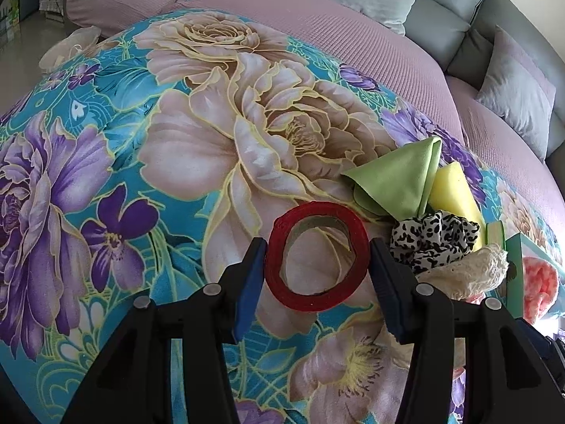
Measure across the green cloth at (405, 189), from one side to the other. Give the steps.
Real span ≈ 6.0 cm
Edges: (389, 152), (418, 217)
Span in pixels = sqrt((418 - 389)^2 + (217 - 152)^2) = 71 px
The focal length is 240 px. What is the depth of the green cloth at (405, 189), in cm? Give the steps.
Distance from the camera = focal length * real span / span in pixels = 240 * 6.0 / 71 = 20.3 cm
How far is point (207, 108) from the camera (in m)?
0.197
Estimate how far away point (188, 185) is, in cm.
15.9
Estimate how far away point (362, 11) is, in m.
0.598
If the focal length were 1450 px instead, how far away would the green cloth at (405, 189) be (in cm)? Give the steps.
Distance from the camera = focal length * real span / span in pixels = 1450 * 6.0 / 71 = 122.5 cm
